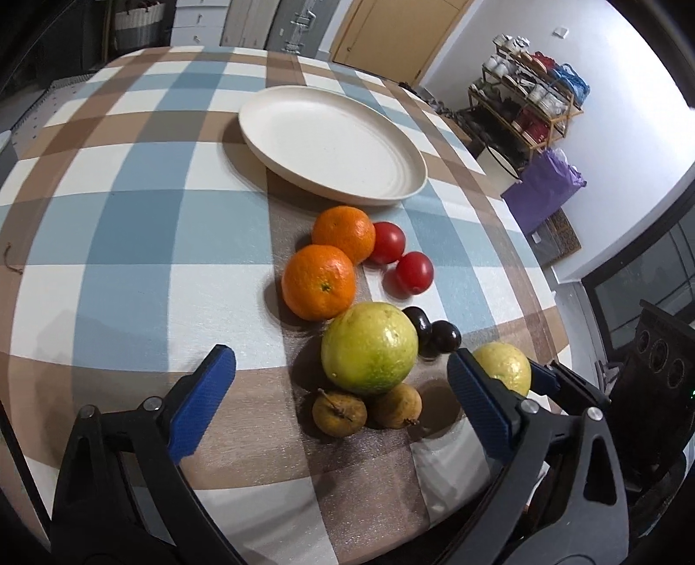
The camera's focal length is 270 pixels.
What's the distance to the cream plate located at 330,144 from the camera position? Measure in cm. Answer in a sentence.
It's 25.4 cm away.
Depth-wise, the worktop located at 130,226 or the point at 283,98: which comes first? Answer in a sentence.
Pretty sure it's the worktop located at 130,226.
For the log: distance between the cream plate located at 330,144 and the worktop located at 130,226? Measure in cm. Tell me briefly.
approx 20.3 cm
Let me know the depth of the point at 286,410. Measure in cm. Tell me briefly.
12.6 cm, roughly.
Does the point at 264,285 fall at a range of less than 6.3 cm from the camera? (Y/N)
N
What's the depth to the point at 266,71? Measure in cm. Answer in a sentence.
It's roughly 32.1 cm from the lens.
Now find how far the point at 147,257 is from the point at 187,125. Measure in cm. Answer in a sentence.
The distance is about 15.4 cm.
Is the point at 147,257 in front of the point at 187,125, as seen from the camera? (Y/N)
Y
